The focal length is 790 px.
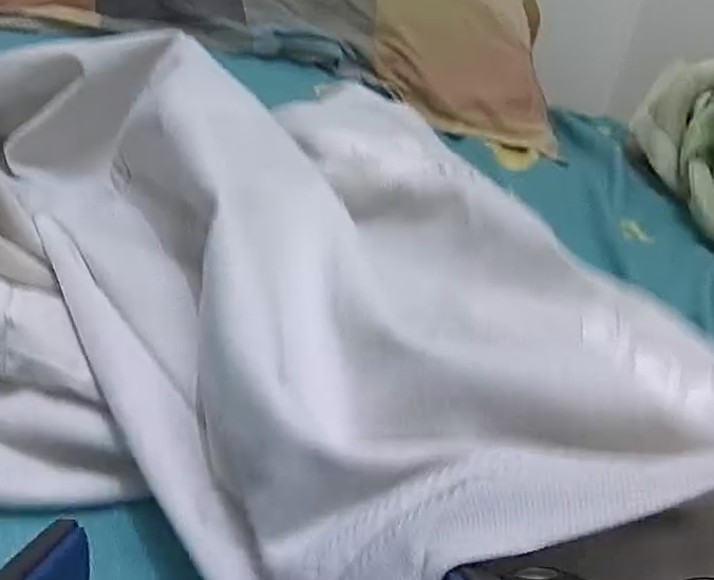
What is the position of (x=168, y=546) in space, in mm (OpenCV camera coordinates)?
(-53, 74, 215)

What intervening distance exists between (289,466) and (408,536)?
0.031m

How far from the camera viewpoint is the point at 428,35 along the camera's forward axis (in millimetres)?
921

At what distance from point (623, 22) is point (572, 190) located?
2.425 feet

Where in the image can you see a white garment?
(241, 290)

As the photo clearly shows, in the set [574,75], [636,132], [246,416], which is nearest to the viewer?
[246,416]

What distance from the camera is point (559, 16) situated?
4.278 ft

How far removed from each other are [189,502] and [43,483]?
61 millimetres

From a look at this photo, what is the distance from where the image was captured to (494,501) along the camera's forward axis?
12.7cm

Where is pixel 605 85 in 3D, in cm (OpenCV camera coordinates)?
(47.1, -38.4, 139.7)

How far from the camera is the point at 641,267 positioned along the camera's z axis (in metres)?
0.633

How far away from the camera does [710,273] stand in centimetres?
64.9

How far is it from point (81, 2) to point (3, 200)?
60.6 centimetres

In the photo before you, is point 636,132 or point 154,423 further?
point 636,132

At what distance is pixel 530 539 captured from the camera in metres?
0.121

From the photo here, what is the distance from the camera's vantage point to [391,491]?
0.457ft

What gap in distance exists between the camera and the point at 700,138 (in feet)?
2.593

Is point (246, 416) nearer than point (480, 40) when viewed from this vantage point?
Yes
